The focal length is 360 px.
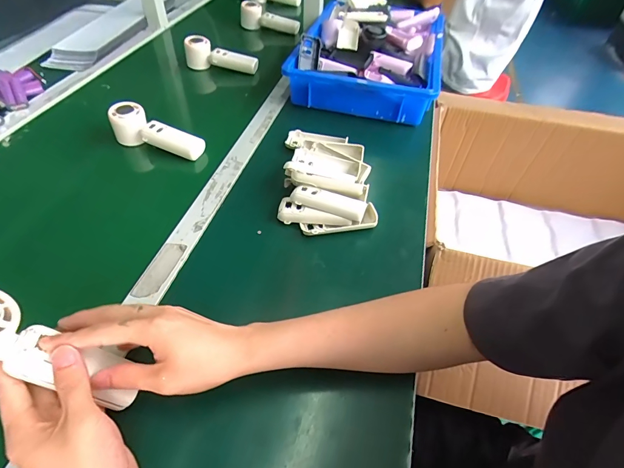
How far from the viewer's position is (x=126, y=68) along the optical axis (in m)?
1.021

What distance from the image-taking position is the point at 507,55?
1329 millimetres

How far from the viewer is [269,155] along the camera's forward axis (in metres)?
0.611

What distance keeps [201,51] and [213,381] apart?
2.422 ft

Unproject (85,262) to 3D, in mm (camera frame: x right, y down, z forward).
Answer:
(-535, 68, 837)

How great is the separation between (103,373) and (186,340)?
74 millimetres

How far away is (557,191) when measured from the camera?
2.915 ft

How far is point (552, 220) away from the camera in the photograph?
861 mm

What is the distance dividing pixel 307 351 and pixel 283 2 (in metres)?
1.150

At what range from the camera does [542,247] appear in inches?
32.09

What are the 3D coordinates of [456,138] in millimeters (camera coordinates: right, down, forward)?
(336, -223, 857)

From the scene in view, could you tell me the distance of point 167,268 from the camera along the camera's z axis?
0.455 meters

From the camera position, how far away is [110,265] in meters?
0.858

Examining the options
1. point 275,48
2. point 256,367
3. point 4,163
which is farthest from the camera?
point 275,48

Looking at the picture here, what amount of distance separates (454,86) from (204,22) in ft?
3.169

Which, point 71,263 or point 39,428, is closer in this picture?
point 39,428

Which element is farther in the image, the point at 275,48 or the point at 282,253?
the point at 275,48

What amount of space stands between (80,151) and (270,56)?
1.979 feet

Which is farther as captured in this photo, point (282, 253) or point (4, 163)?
point (4, 163)

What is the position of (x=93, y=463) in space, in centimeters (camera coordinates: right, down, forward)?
(-15.3, 16.0, 24.8)

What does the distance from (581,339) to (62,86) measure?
912 millimetres

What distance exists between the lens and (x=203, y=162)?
0.613 m

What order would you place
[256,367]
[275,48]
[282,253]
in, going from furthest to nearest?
[275,48] > [282,253] > [256,367]
